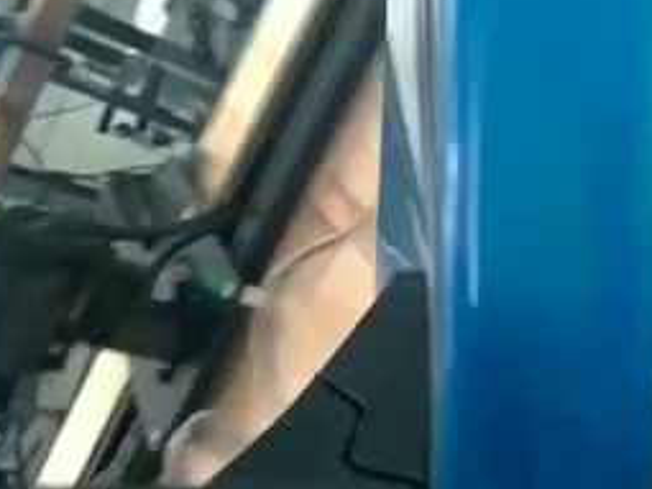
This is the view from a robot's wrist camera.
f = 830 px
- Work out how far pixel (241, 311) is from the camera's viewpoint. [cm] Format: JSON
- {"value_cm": 52.6}
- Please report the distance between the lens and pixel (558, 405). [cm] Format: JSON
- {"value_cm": 5.5}
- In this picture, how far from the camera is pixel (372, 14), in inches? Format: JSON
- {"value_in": 19.1}
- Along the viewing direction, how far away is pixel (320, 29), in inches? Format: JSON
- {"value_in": 20.4}
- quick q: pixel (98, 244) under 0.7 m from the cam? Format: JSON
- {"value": true}
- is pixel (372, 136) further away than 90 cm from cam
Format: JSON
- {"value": false}
